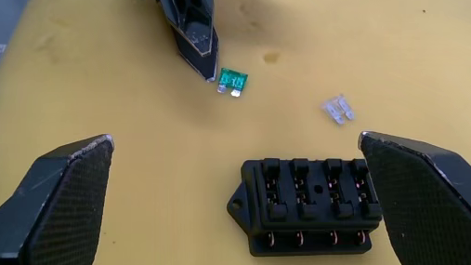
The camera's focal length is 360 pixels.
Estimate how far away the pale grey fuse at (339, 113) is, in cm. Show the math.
Real span: about 1.9 cm
Edges: (332, 99), (344, 123)
Apparent span = sqrt((344 - 332)^2 + (123 - 99)^2) = 27 px
Distance = focal length * real span / apparent span = 360 * 1.9 / 27 = 25.3 cm
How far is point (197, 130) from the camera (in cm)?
22.5
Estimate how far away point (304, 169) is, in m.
0.192
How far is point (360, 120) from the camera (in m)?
0.247
